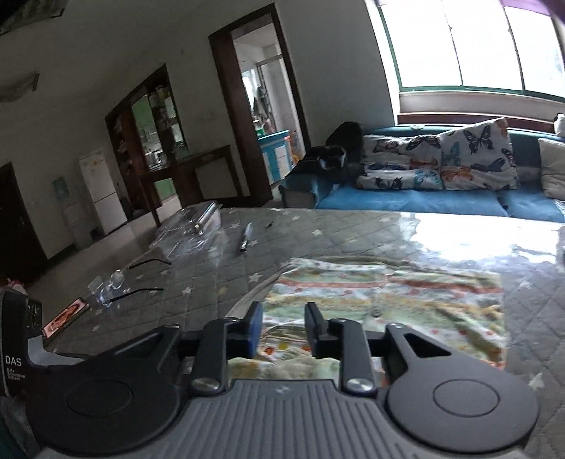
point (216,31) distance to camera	2.07 m
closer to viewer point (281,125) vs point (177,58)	point (177,58)
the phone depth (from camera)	0.46 m
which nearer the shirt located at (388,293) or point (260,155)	the shirt located at (388,293)
